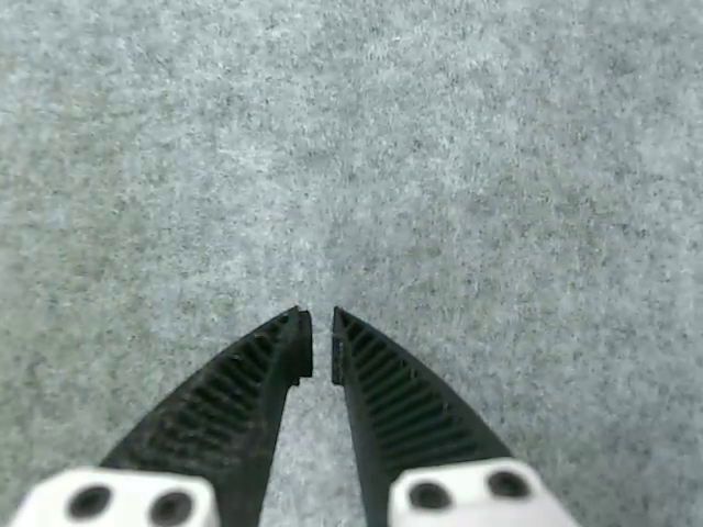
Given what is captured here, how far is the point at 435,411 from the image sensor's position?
96mm

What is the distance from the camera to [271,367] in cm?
10.9

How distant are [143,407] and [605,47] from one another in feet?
0.614

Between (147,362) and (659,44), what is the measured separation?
7.69 inches

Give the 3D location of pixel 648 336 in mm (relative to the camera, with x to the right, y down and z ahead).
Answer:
(98, 26, 162)

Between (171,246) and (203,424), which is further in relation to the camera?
(171,246)

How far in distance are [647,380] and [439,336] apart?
69mm

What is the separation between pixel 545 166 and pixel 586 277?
0.126 ft

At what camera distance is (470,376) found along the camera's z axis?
6.21 inches

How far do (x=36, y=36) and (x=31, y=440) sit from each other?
4.82 inches

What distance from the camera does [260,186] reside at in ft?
0.508

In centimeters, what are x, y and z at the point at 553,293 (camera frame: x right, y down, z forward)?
(6.7, 1.2, 16.2)

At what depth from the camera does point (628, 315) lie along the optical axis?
6.40 inches

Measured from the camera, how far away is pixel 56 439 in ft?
0.486

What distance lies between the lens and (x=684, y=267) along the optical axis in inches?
6.47

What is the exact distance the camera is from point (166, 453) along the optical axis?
83 millimetres

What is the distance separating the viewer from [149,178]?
6.05 inches

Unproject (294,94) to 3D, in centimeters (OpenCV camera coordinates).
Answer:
(-1.6, -5.1, 15.6)

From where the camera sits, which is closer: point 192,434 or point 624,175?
point 192,434

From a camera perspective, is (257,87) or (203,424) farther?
(257,87)

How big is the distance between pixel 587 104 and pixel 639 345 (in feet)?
0.263
